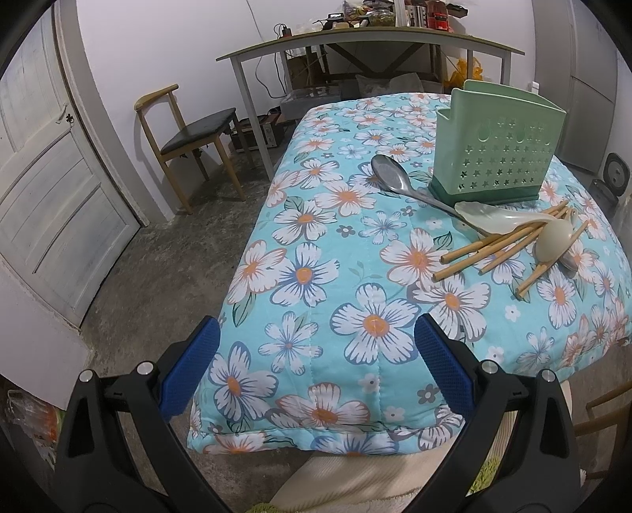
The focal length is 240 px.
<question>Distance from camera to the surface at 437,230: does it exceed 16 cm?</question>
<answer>yes</answer>
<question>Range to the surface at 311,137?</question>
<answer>The depth of the surface at 311,137 is 40.6 cm.</answer>
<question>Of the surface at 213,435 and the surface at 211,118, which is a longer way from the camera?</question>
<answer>Of the surface at 213,435 and the surface at 211,118, the camera is farther from the surface at 211,118.</answer>
